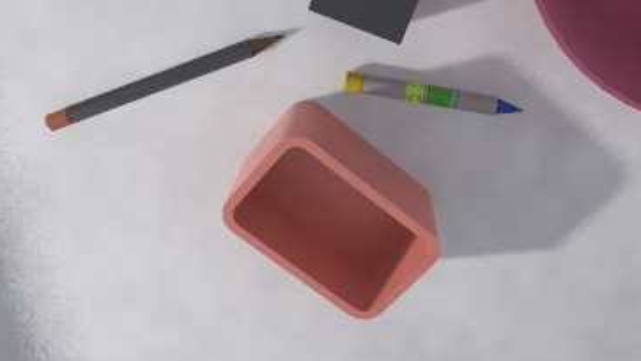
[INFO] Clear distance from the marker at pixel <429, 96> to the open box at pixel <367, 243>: 18 mm
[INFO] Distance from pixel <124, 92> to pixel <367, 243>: 168 mm
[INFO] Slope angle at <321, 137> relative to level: 89°
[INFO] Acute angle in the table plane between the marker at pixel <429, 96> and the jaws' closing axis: 9°
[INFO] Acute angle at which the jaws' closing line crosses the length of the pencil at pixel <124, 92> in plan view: 22°
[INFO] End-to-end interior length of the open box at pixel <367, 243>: 97 mm
